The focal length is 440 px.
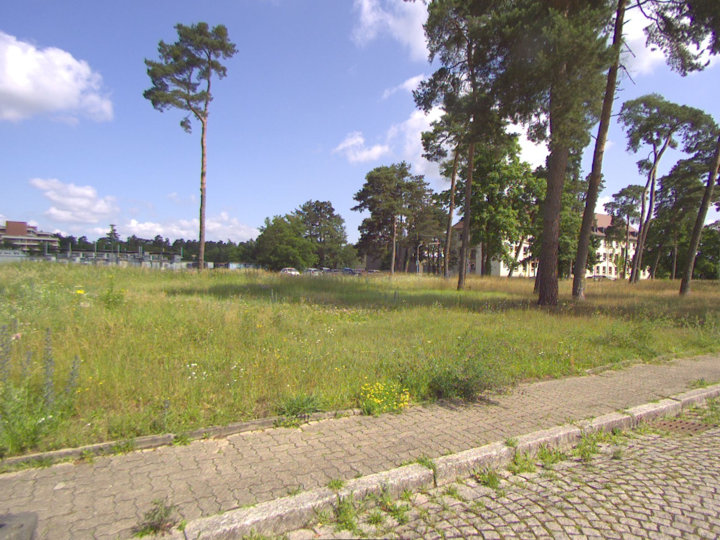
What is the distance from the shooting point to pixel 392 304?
14.9m

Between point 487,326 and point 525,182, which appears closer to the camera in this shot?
point 487,326

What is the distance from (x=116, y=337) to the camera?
6.85m

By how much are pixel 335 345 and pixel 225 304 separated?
6.67 meters

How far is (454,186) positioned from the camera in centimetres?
5424

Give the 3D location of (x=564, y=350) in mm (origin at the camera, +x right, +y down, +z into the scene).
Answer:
(3442, 1295, 7454)

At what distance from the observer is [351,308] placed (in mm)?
12986

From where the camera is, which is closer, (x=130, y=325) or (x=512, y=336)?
(x=130, y=325)

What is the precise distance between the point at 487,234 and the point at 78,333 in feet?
166

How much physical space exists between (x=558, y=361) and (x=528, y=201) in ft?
163

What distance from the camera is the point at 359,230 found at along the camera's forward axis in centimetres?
5646

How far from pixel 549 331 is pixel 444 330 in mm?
2397

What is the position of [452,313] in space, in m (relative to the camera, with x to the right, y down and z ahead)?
(2.60, 1.18, 12.57)

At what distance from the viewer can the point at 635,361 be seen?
295 inches

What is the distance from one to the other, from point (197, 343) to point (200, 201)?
34438 millimetres

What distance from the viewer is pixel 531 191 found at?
173 feet

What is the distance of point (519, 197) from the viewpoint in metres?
56.3

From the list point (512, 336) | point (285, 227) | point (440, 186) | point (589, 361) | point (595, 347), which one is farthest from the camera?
point (285, 227)

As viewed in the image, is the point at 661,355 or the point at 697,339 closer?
the point at 661,355

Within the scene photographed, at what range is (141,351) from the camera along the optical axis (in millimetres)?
6133

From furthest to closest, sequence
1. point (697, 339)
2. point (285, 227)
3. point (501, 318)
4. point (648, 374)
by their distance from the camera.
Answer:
point (285, 227), point (501, 318), point (697, 339), point (648, 374)

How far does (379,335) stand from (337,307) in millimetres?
3216

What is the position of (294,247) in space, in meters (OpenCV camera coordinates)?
(-10.18, -3.34, 69.09)
